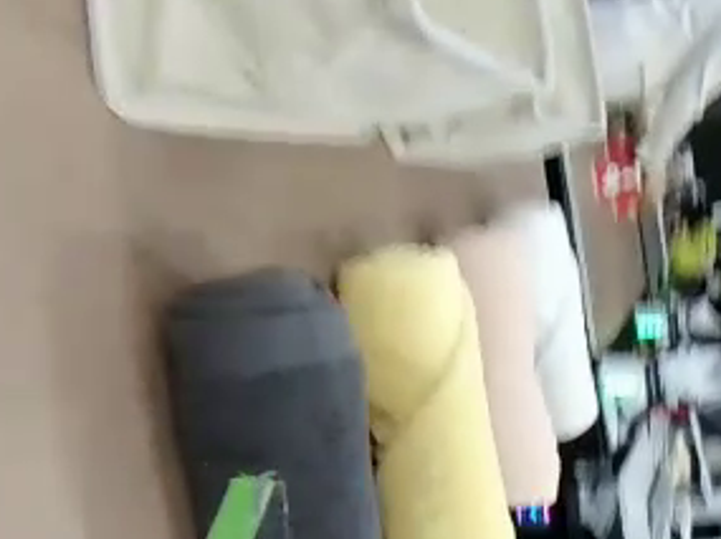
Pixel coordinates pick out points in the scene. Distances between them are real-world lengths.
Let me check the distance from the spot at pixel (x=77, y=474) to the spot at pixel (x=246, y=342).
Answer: ~8.2 cm
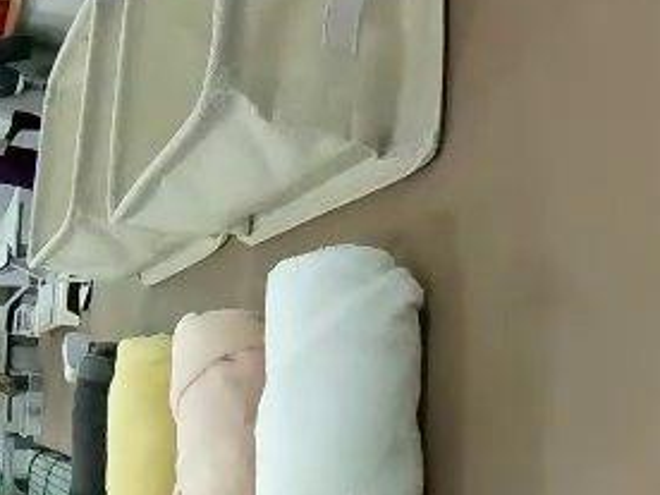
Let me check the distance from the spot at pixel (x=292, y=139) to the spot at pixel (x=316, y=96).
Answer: ~2.6 cm
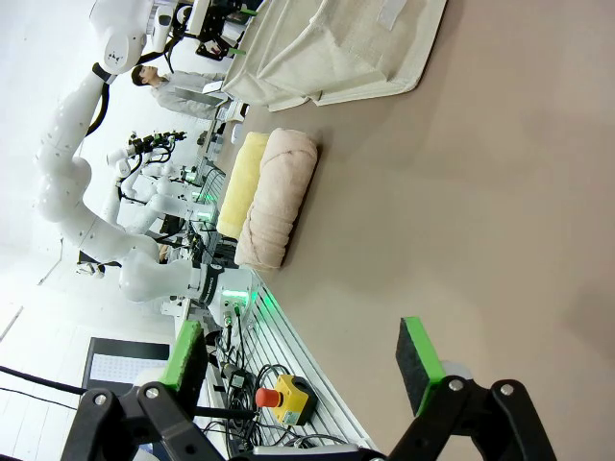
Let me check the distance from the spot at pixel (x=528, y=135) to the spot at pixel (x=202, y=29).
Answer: ~60.9 cm
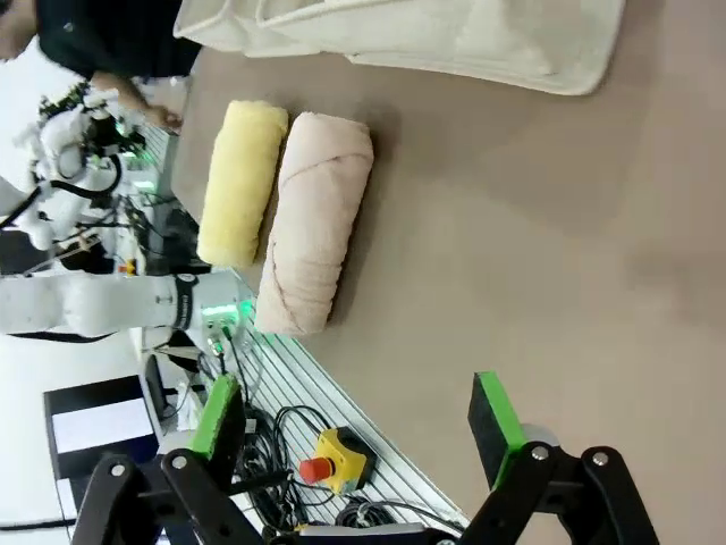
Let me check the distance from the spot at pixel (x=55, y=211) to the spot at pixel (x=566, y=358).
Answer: ~197.7 cm
